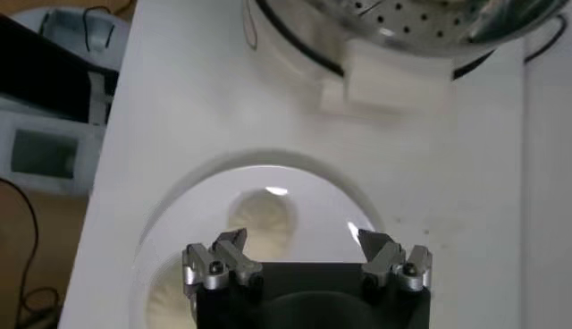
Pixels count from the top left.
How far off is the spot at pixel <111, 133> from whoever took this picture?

0.374 m.

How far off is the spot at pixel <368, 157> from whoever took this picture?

0.412 m.

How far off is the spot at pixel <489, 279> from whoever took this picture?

0.408 m.

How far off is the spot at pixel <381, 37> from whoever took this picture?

0.201 m.

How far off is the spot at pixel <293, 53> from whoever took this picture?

0.278 m.

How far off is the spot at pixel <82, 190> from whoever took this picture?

0.868 m.

